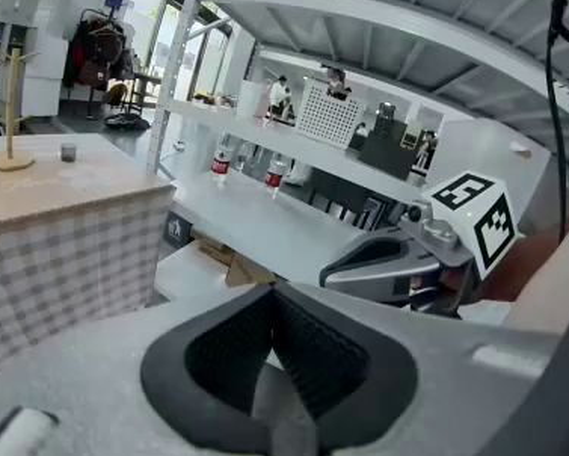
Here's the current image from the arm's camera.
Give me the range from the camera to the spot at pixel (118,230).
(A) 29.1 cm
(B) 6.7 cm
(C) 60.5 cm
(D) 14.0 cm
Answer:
(C)
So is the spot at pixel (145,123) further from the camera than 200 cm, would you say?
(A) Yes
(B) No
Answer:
(A)
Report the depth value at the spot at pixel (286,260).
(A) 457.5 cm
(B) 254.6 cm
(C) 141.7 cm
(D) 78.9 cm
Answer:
(D)
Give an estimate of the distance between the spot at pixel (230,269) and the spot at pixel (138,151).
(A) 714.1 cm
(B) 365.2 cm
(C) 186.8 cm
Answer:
(C)
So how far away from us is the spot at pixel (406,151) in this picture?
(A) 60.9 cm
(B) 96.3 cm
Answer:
(A)
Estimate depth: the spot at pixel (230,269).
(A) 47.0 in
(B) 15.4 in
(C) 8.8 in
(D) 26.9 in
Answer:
(A)
